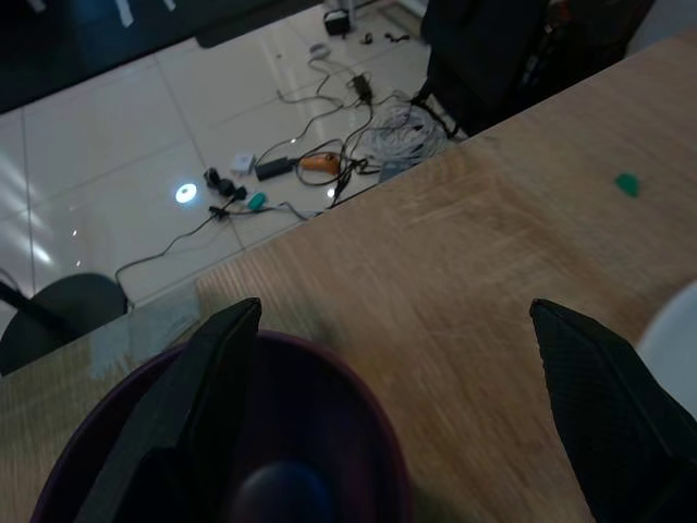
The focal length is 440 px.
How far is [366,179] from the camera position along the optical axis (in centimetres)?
127.0

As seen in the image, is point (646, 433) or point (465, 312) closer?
point (646, 433)

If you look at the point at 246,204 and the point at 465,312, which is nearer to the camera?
the point at 465,312

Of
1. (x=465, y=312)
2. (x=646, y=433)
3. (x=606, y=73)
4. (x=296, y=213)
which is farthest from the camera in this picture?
(x=296, y=213)

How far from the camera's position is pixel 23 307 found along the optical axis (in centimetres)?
106.8

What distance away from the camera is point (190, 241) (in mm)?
1226

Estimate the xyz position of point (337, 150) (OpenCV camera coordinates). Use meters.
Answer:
(-0.026, -0.314, 1.329)

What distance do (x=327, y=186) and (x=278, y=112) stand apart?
0.365 m

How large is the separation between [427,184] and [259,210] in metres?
1.080

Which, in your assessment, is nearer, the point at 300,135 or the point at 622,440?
the point at 622,440

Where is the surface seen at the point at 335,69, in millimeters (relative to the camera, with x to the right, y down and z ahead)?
(-34, -660, 1567)

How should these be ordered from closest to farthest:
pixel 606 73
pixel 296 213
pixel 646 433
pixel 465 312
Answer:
pixel 646 433 → pixel 465 312 → pixel 606 73 → pixel 296 213

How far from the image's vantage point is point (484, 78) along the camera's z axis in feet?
3.256

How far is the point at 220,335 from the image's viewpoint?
8.1 cm

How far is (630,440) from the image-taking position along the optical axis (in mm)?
67

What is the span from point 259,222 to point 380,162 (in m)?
0.388

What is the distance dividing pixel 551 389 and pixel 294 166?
1.273 m

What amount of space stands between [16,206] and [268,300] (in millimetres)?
1626

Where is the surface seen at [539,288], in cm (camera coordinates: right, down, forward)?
(8.1, 1.4, 18.3)

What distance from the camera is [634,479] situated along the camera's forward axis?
6.5cm

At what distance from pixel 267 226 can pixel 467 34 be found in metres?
0.692

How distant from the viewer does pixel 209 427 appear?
0.222ft

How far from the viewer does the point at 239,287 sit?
0.677ft
